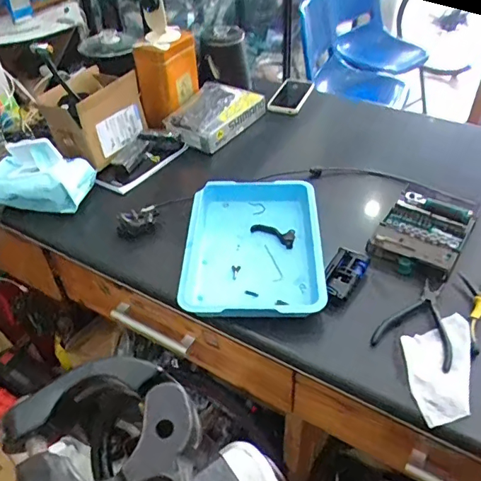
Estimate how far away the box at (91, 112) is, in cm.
103.3
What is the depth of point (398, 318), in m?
0.710
